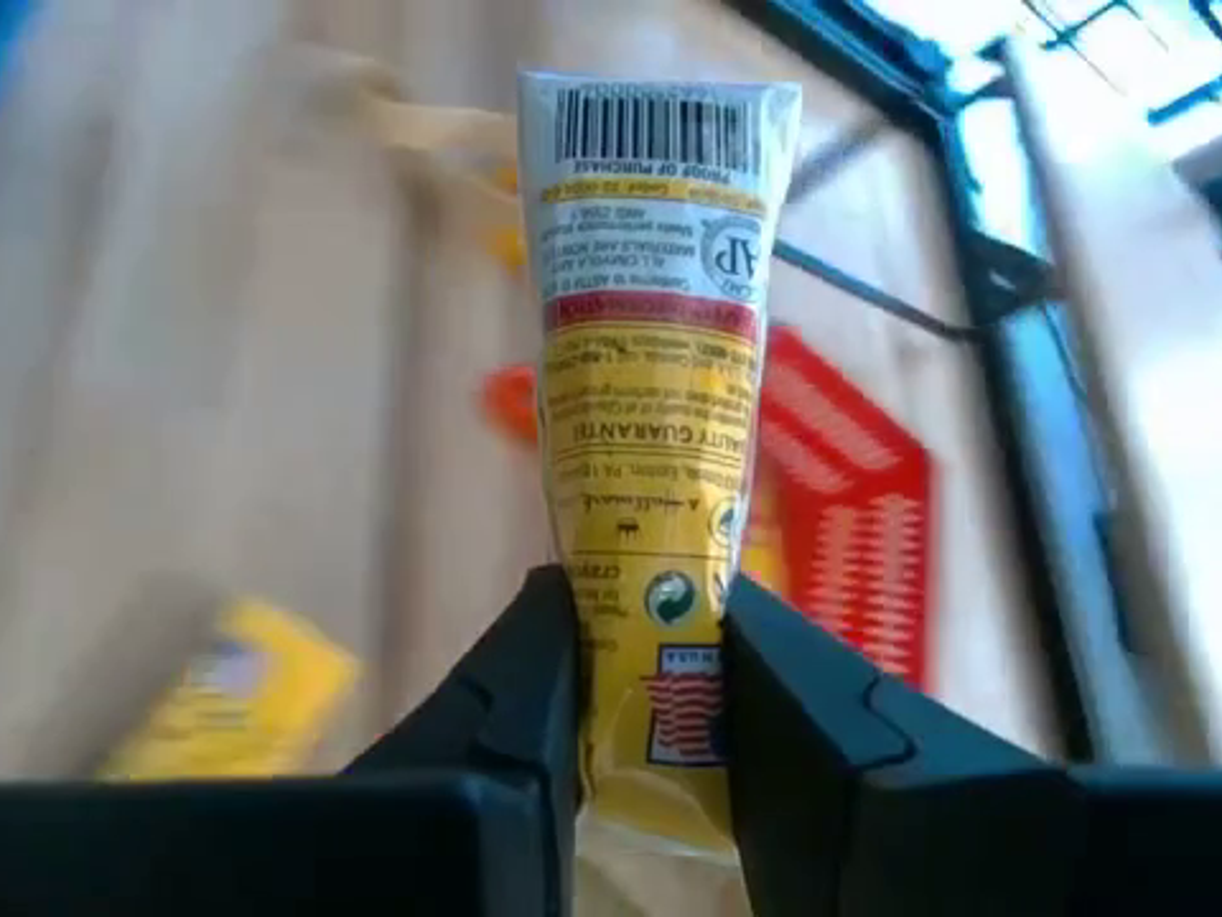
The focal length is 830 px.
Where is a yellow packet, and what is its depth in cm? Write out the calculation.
Location: (655, 161)
Endpoints: (628, 825), (660, 85)
Apparent span = √((660 − 628)² + (825 − 85)²) = 741 px
Actual span ≈ 8.0 cm
Depth = focal length × actual span ÷ apparent span = 830 × 8.0 ÷ 741 = 9.0 cm
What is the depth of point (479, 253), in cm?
31.0
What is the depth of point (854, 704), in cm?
6.8
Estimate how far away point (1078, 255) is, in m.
0.28
